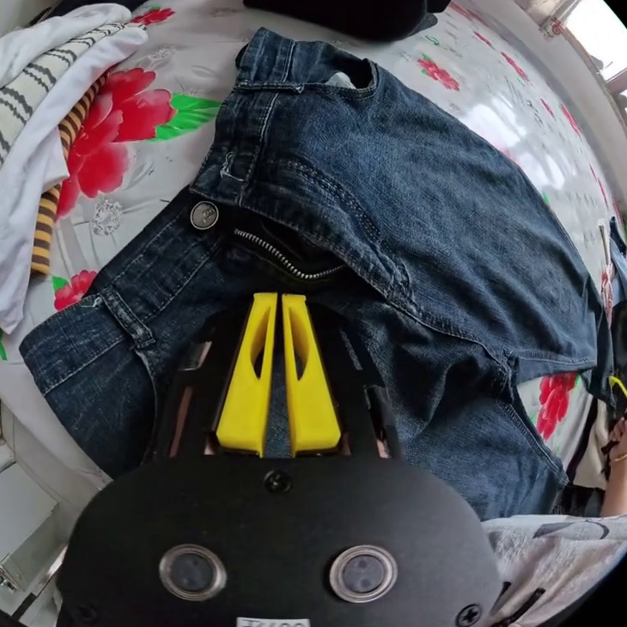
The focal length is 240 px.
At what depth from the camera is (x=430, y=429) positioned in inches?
8.84

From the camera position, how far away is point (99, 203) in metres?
0.157

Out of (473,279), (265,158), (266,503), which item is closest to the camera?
(266,503)

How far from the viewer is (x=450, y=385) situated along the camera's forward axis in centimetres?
21.5

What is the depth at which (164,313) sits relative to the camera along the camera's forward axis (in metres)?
0.168

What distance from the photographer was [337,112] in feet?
0.541

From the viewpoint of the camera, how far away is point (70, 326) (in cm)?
13.1

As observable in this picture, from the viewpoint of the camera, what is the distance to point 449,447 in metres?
0.238

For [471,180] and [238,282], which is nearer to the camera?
[238,282]

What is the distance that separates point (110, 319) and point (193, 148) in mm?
176

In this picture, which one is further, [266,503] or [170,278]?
[170,278]

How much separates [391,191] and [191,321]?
8.03 inches

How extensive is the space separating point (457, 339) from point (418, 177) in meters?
0.167

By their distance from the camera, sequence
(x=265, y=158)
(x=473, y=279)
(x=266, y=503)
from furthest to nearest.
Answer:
(x=473, y=279) → (x=265, y=158) → (x=266, y=503)

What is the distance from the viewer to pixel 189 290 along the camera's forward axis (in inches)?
6.83

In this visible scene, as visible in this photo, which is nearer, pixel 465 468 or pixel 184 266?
pixel 184 266

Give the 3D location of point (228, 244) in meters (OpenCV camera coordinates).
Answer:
(-0.066, -0.053, 0.174)

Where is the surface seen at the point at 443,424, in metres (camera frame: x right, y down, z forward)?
(0.144, 0.122, 0.231)

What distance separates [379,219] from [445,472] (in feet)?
0.945

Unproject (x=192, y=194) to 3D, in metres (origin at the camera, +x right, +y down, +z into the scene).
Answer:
(-0.099, -0.099, 0.168)

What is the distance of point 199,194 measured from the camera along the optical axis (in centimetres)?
15.8

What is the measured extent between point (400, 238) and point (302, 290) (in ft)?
0.323

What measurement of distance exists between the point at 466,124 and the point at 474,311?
31.4 cm
